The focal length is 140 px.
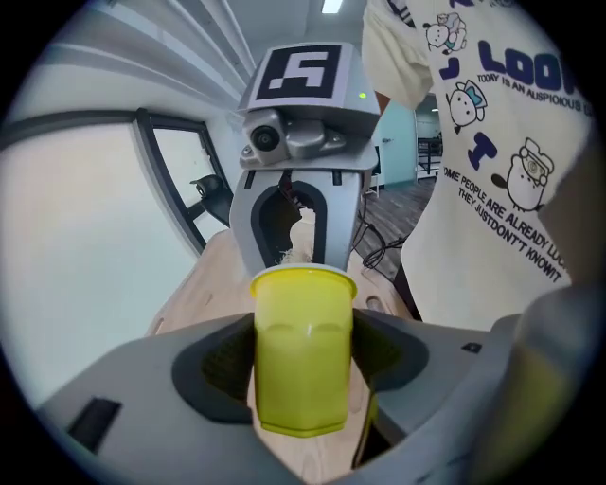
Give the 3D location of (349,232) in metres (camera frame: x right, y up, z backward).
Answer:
(0.030, 0.003, -0.083)

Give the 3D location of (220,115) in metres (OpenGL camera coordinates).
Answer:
(-0.895, 1.361, -1.165)

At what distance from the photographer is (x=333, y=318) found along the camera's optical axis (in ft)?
0.246

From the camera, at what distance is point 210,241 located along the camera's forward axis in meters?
0.782

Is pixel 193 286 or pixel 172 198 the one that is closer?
pixel 193 286

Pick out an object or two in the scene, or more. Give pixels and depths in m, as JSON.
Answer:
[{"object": "small yellow cup", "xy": [300, 351], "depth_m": 0.062}]

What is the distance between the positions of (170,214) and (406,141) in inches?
151.63

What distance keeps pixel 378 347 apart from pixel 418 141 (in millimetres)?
4007

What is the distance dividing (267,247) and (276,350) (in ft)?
0.210

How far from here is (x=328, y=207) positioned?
0.087 metres

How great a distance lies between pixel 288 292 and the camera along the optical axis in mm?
82

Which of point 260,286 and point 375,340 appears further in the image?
point 260,286

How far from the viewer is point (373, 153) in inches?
3.26

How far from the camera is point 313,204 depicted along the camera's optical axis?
0.090 m

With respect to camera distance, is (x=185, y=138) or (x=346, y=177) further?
(x=185, y=138)

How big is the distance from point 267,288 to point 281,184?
7.3 centimetres

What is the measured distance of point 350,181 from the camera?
0.283 feet

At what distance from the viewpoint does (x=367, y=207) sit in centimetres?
224.8
